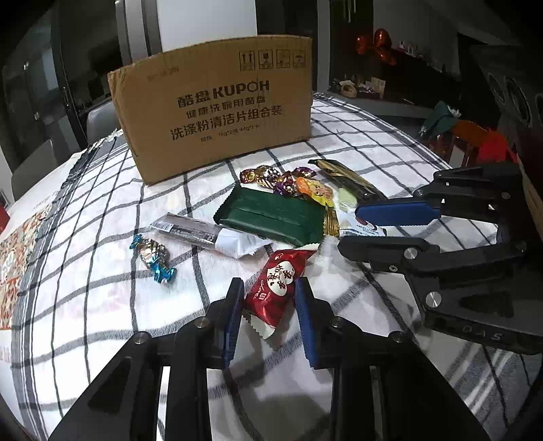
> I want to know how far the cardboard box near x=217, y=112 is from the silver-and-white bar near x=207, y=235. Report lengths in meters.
0.142
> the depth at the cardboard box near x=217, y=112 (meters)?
0.197
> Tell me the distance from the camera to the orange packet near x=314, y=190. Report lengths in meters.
0.175
